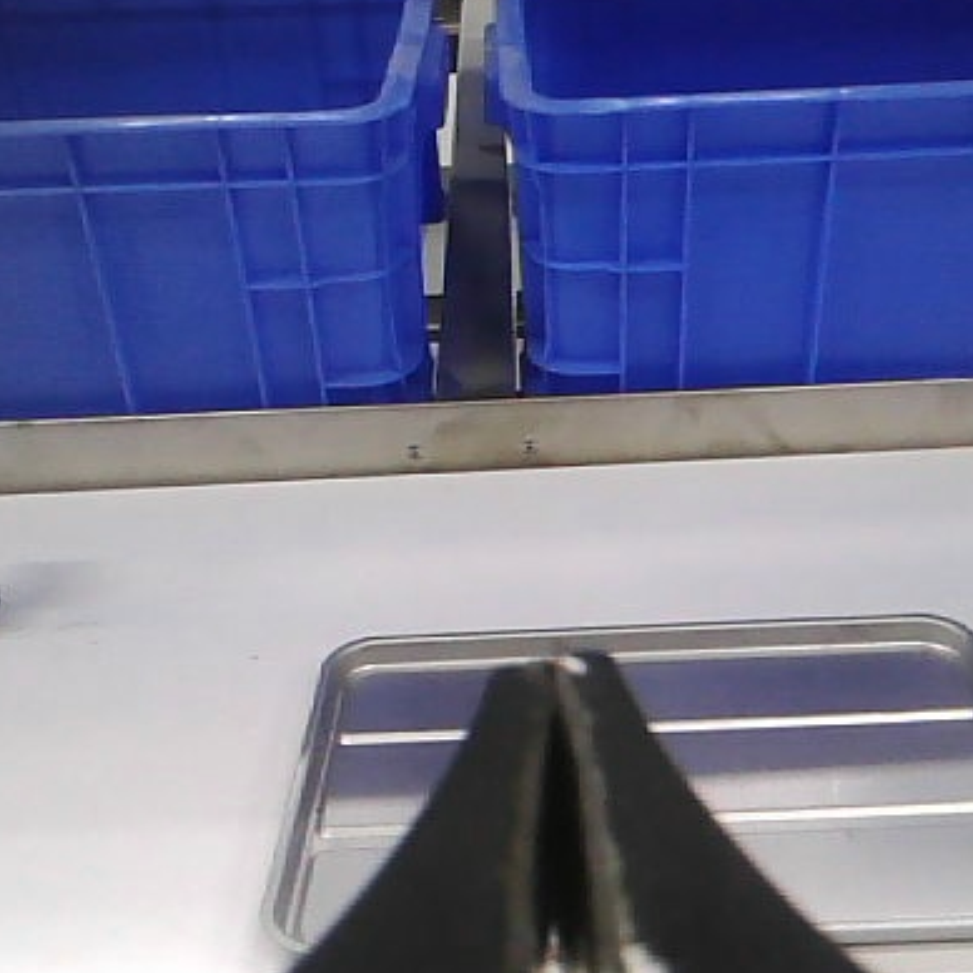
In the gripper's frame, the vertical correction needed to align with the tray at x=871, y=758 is 6.8 inches down.
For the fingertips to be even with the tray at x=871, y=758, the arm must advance 9.3 inches.
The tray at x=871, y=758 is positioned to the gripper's right.
